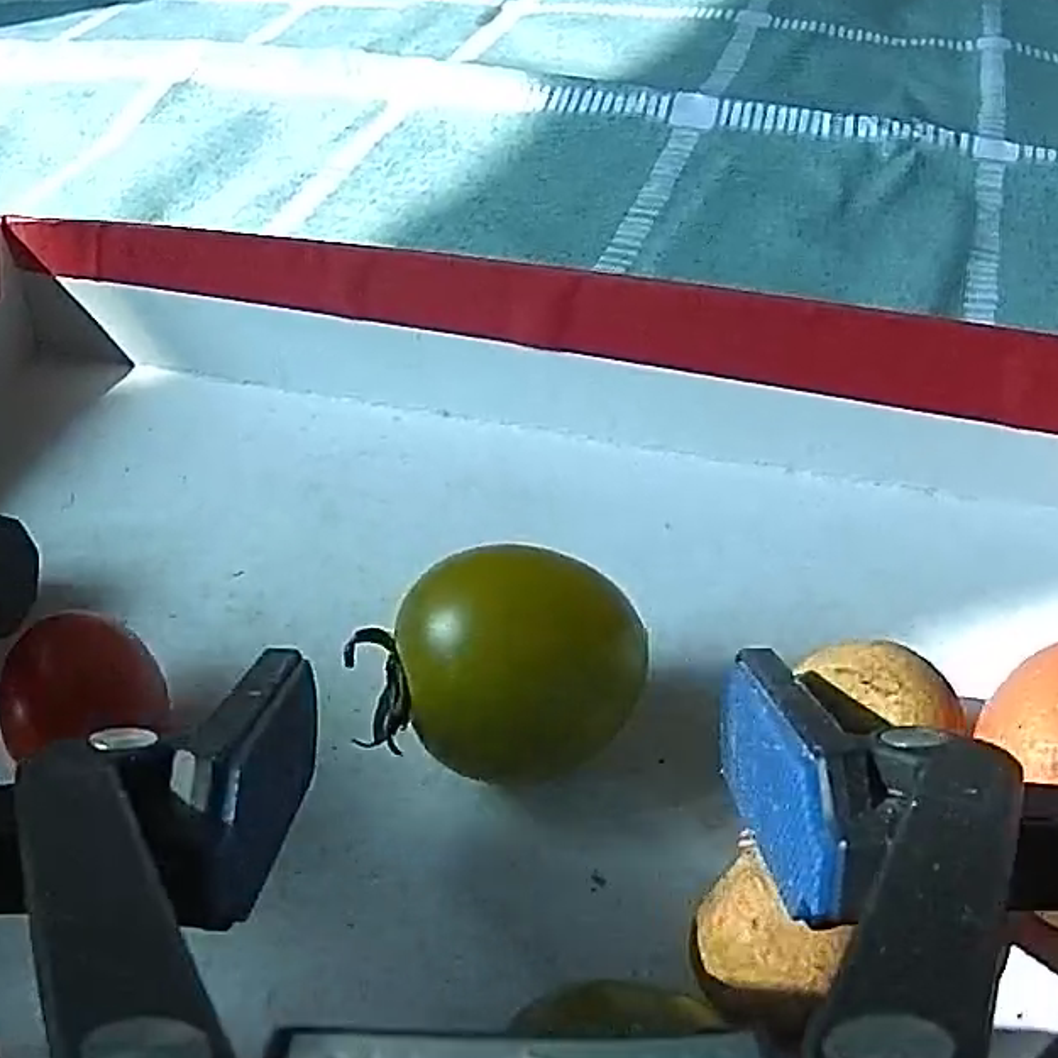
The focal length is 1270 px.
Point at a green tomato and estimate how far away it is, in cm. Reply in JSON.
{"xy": [523, 659], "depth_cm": 14.6}
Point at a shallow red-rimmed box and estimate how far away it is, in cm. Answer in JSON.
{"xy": [703, 312], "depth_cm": 23.1}
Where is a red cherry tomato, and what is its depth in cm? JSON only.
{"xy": [78, 677], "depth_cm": 16.8}
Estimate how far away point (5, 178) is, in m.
0.37
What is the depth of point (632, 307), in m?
0.23
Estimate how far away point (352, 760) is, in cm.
18.6
